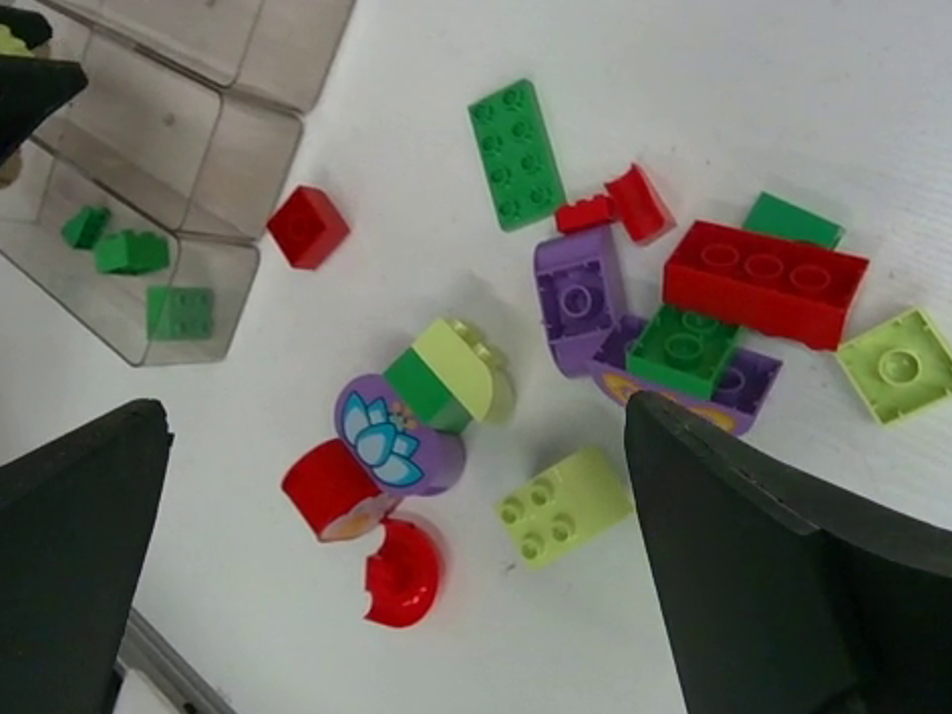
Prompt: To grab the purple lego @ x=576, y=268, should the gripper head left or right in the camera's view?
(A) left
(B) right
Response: (B)

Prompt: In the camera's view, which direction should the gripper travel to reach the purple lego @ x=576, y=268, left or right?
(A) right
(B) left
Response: (A)

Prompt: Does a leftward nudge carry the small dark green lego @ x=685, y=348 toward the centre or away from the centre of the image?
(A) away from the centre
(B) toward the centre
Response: (B)

